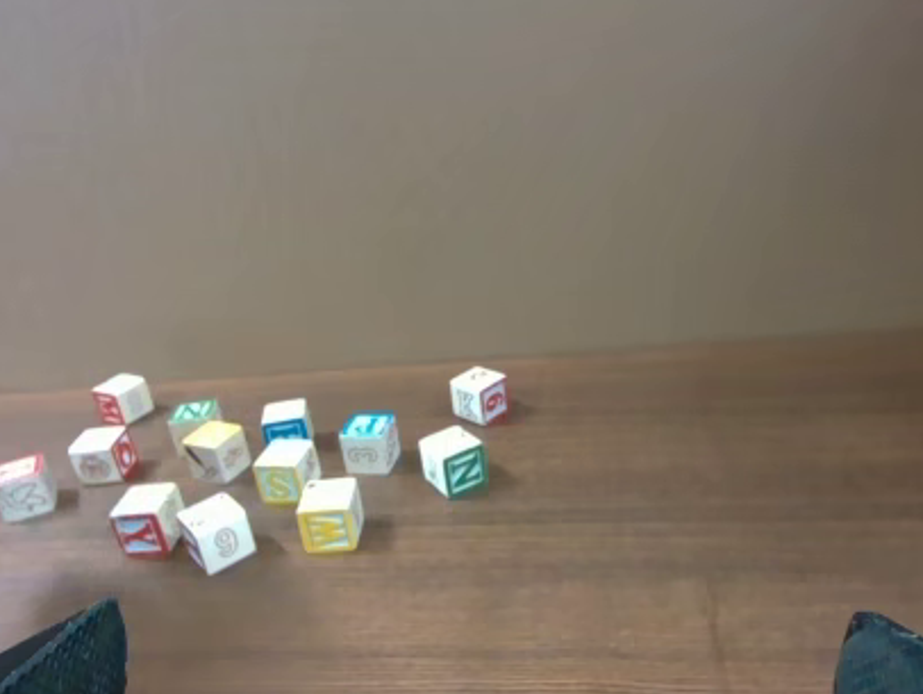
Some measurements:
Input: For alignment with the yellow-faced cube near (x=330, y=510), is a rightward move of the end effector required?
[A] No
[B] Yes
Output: A
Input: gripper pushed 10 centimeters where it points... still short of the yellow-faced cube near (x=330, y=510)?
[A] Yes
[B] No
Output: A
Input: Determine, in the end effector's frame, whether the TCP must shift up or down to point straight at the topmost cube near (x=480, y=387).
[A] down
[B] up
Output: A
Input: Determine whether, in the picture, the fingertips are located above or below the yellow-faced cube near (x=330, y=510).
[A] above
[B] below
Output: B
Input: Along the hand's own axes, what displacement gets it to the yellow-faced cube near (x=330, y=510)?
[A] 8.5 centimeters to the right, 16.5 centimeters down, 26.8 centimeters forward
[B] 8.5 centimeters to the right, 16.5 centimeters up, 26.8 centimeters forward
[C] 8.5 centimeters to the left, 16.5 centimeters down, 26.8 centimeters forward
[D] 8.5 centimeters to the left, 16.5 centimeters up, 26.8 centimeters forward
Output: C
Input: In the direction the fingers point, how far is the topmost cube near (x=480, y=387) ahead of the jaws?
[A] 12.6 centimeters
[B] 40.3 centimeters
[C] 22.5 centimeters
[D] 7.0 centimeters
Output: B
